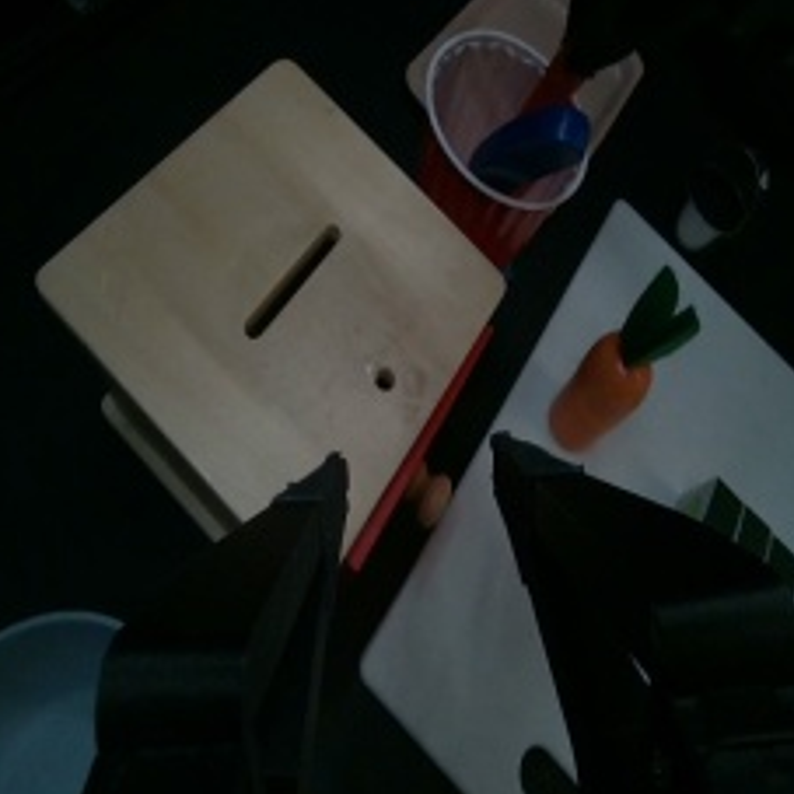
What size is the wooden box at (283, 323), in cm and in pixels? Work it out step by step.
True span ≈ 14.7 cm
Endpoints: (165, 437), (420, 193)
Span in the image = √((420 - 165)² + (437 - 193)²) = 353 px
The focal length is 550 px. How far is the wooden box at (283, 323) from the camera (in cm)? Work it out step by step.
Distance from the camera = focal length × true span / span in the image = 550 × 14.7 / 353 = 22.9 cm
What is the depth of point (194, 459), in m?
0.210
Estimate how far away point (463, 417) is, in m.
0.366
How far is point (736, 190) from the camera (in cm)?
44.4
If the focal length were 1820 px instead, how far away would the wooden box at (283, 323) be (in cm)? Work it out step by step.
Distance from the camera = focal length × true span / span in the image = 1820 × 14.7 / 353 = 75.8 cm
